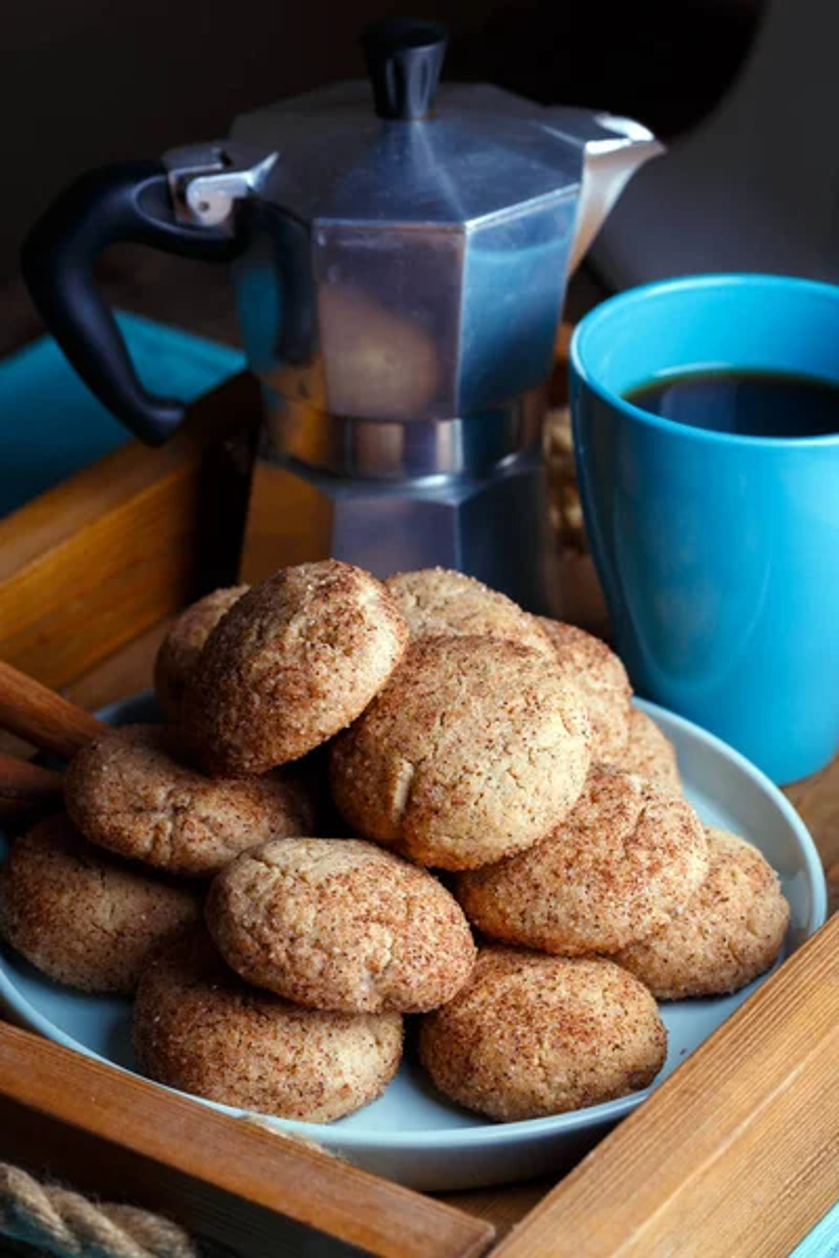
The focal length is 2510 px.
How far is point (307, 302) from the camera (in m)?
0.718
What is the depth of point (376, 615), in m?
0.605
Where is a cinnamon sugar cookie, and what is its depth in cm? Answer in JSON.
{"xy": [340, 927], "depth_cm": 57.2}
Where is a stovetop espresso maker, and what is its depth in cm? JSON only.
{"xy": [370, 302], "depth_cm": 71.0}
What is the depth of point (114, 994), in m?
0.621
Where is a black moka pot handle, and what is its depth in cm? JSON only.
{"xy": [80, 296], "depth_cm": 73.4}
